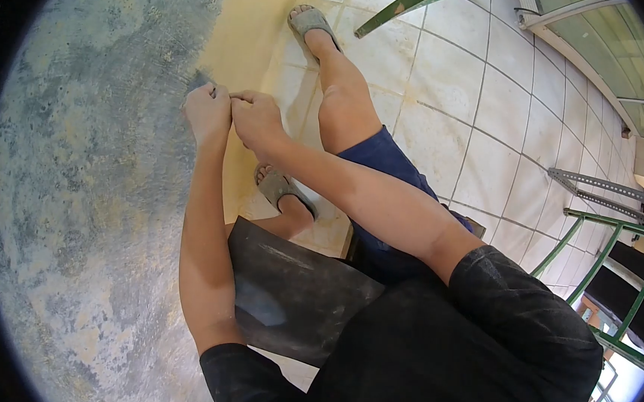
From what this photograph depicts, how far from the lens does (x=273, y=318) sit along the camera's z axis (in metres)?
0.34

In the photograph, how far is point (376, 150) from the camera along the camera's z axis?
313 mm

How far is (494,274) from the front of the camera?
0.19 m

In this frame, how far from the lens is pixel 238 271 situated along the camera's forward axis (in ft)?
1.04

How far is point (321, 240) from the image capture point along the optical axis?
0.86 meters

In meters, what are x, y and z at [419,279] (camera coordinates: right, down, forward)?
(0.138, 0.113, 0.296)

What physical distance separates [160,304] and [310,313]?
361mm

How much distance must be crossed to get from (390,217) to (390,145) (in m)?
0.11

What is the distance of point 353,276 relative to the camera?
377 mm

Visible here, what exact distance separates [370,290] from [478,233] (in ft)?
1.08

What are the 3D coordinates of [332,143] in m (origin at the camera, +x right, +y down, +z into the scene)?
(0.014, -0.084, 0.328)

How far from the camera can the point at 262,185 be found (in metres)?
0.75

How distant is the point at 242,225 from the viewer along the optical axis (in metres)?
0.31

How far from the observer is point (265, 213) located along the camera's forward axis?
0.86 m

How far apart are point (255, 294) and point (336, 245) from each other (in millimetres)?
577

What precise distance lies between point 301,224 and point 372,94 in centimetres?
49.0

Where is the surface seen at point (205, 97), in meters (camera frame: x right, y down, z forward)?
(-0.178, -0.156, 0.292)

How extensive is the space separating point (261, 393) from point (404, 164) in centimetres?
36.7
